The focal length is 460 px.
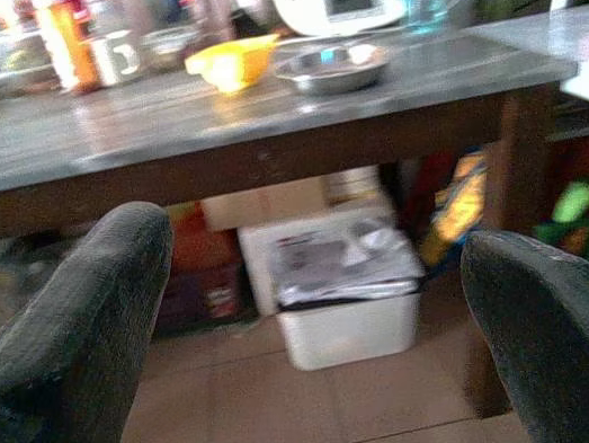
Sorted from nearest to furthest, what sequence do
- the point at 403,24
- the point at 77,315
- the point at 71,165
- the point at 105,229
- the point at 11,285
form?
the point at 77,315, the point at 105,229, the point at 71,165, the point at 403,24, the point at 11,285

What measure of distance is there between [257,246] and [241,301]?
0.219 metres

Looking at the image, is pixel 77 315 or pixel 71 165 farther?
pixel 71 165

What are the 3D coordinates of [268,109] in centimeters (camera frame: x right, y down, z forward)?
(-3.2, -13.7, 55.3)

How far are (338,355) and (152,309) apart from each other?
1041mm

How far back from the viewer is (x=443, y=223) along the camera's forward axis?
1018mm

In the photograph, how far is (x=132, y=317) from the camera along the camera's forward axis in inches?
3.08

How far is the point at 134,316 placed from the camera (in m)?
0.079

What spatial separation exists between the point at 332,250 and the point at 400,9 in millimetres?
518

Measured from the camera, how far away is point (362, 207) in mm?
1117

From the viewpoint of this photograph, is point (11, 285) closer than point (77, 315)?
No

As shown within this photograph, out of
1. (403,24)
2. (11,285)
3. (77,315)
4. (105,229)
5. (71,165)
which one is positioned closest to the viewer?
(77,315)

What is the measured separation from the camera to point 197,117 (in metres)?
0.572

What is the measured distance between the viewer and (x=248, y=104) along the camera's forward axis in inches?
23.07

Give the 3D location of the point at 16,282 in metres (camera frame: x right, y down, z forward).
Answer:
(-0.642, 0.140, 1.037)

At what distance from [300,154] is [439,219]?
560 millimetres

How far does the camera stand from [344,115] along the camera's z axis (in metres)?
0.519

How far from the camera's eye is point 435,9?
31.99 inches

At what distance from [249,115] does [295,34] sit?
1.555 feet

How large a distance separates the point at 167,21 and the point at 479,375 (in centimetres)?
101.1

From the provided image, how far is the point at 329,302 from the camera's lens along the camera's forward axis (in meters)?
0.957

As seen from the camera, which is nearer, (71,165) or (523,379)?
(523,379)

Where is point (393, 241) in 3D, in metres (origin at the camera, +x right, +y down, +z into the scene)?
(0.217, 0.044, 1.010)
